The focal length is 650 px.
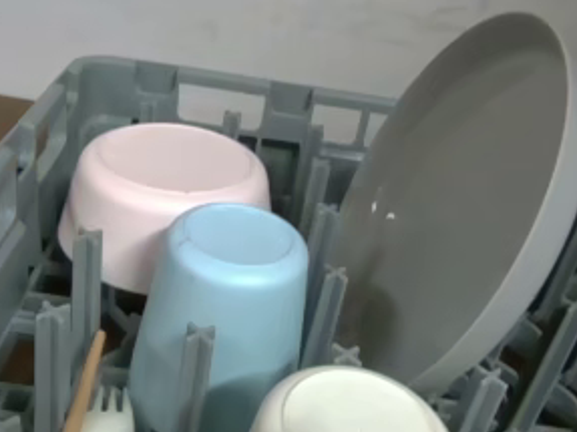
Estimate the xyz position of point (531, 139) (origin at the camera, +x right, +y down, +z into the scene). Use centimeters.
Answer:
(9.1, -2.9, 25.3)

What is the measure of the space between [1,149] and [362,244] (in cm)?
19.5

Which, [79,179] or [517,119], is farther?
[79,179]

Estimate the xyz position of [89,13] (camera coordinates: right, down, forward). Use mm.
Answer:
(-180, -183, 574)

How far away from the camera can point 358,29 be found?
0.576 metres

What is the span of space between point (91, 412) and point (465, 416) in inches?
5.71

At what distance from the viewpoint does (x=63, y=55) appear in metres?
0.592

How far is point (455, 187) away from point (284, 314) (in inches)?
4.28

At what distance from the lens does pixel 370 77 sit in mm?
596

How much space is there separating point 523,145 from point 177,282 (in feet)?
0.470

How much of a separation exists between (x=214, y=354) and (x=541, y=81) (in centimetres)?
16.5

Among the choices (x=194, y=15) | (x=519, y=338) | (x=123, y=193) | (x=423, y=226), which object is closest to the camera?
(x=123, y=193)

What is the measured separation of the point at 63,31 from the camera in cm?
58.2

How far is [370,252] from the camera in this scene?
14.16 inches

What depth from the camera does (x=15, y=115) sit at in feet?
1.876

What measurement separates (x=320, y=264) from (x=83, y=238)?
0.120 meters

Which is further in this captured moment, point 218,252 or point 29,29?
point 29,29

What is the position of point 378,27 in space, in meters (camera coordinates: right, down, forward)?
(0.078, -0.165, 0.574)

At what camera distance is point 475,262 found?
0.867 feet

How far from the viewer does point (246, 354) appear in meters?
0.246

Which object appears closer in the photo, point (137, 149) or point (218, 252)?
point (218, 252)

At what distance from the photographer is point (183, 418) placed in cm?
24.3

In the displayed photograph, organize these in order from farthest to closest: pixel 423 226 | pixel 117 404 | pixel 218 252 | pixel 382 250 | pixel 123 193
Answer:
1. pixel 382 250
2. pixel 423 226
3. pixel 123 193
4. pixel 117 404
5. pixel 218 252
